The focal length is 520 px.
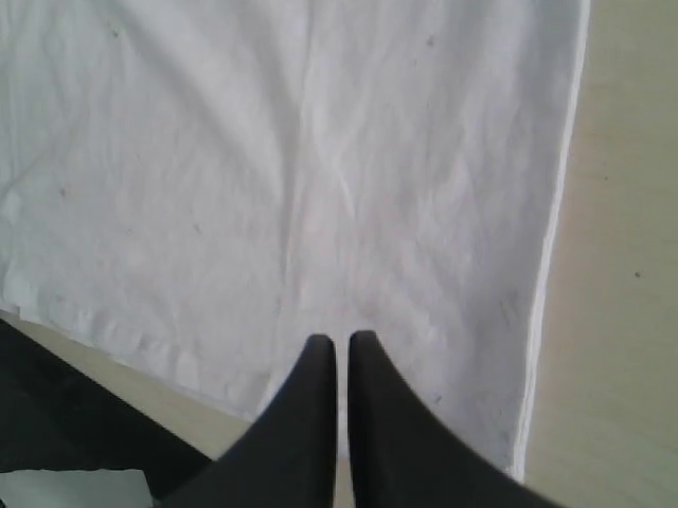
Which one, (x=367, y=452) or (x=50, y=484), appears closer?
(x=367, y=452)

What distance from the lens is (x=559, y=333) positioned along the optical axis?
20.8cm

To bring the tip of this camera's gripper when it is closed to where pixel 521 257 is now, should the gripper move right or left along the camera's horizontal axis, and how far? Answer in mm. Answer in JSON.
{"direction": "right", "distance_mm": 73}

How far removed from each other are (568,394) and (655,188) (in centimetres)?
8.5

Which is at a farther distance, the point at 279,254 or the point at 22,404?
the point at 22,404

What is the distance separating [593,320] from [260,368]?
6.61 inches

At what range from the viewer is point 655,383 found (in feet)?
0.634

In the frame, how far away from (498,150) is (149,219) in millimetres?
210

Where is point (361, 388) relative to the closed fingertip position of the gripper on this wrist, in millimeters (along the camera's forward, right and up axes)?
(-29, 2, 6)

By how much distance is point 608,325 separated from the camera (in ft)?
0.655

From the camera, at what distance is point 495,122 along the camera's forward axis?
8.40 inches

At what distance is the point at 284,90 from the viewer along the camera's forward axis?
0.264 metres

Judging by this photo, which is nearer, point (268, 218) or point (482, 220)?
point (482, 220)

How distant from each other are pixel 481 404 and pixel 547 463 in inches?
1.28

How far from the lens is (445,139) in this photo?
224 millimetres

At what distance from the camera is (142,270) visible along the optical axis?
0.326 m

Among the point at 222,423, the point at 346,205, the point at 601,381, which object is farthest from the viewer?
the point at 222,423

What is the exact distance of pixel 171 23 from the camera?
0.301m

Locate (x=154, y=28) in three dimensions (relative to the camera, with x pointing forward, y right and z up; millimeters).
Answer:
(308, -108, 118)

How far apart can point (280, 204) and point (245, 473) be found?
0.684 feet

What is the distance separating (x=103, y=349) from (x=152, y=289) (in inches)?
2.60

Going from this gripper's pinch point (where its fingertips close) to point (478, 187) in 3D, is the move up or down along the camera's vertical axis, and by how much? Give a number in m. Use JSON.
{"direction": "up", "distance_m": 0.052}

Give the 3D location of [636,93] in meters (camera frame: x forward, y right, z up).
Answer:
(0.190, 0.107, 0.049)

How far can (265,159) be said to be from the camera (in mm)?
273

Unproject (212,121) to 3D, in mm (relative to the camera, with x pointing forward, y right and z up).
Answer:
(289, -70, 61)

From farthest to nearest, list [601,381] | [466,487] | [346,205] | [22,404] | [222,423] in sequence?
[22,404], [222,423], [346,205], [601,381], [466,487]

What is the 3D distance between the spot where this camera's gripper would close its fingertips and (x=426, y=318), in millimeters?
121
